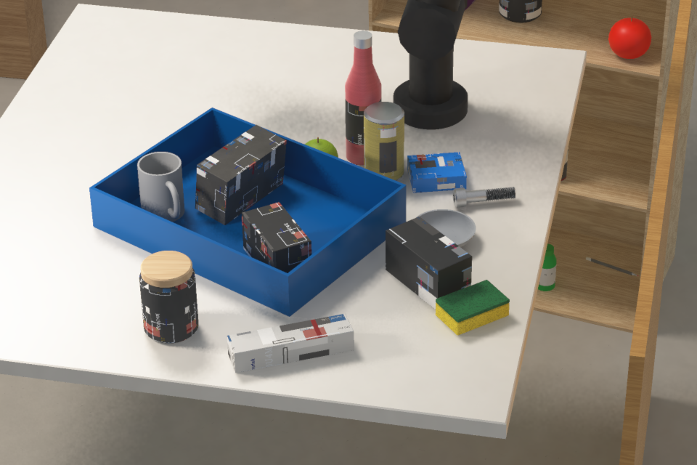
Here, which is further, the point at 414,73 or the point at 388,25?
the point at 388,25

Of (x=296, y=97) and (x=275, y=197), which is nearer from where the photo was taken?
(x=275, y=197)

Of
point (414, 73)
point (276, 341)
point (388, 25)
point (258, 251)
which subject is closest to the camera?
point (276, 341)

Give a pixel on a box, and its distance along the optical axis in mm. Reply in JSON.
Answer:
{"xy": [274, 237], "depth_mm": 2893}

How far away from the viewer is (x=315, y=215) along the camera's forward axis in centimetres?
306.4

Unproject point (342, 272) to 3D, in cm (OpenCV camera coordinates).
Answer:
(-0.9, 6.2, 293.4)

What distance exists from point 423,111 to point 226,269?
551 mm

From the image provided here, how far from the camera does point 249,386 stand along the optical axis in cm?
272.0

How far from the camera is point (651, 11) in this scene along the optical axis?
3.949 m

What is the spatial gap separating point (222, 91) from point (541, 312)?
3.601 feet

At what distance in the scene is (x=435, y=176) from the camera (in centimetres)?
310.7

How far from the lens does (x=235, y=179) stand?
9.860 ft

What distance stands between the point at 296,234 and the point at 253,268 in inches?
3.77

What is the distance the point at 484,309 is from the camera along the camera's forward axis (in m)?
2.811

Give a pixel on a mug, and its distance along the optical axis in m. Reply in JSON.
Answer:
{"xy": [161, 185], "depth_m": 3.008}

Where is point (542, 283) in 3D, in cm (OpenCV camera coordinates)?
(42.8, 11.3, 420.7)

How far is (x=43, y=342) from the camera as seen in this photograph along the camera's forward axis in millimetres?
2807

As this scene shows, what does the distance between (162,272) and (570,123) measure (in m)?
0.882

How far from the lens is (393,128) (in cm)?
308.1
